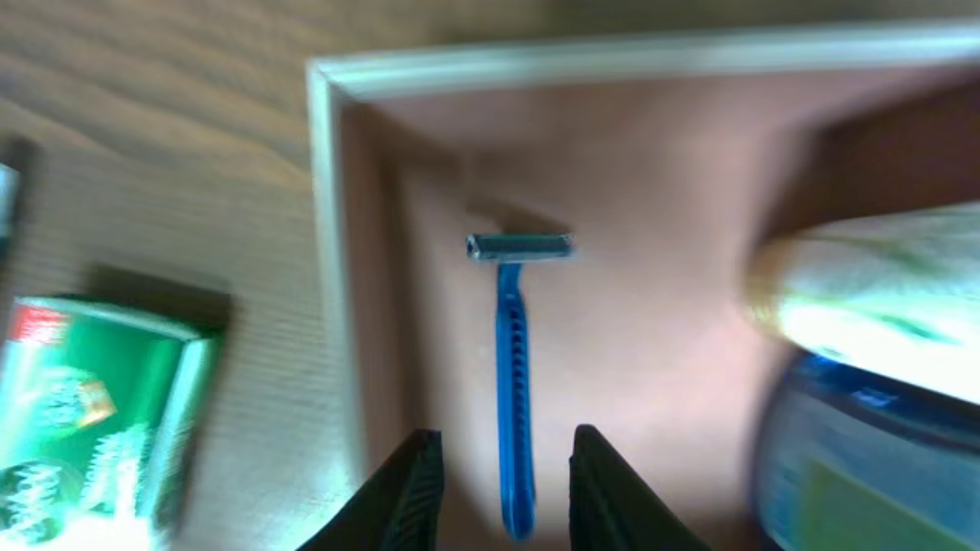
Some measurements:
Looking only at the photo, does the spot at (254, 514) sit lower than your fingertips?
yes

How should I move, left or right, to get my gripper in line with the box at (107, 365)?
left

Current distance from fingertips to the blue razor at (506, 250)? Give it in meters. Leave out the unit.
0.104

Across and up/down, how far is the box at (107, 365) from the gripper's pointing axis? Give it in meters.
0.122 to the left, 0.022 down

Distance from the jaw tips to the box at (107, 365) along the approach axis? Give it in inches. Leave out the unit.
2.2

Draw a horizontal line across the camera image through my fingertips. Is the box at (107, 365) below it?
no

